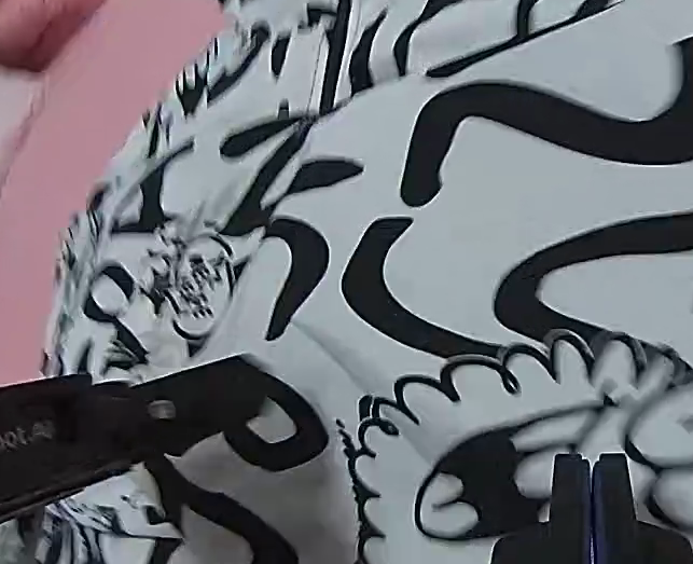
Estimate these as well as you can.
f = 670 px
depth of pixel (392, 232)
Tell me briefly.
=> Measured from the camera, pixel (392, 232) is 23.8 cm away.
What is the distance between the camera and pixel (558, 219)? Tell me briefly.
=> The range from the camera to pixel (558, 219) is 19.0 cm.
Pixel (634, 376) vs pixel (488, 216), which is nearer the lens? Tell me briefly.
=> In the depth comparison of pixel (634, 376) and pixel (488, 216), the closer one is pixel (634, 376).
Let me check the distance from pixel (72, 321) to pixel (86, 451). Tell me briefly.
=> Taking depth into account, pixel (72, 321) and pixel (86, 451) are 30.7 cm apart.
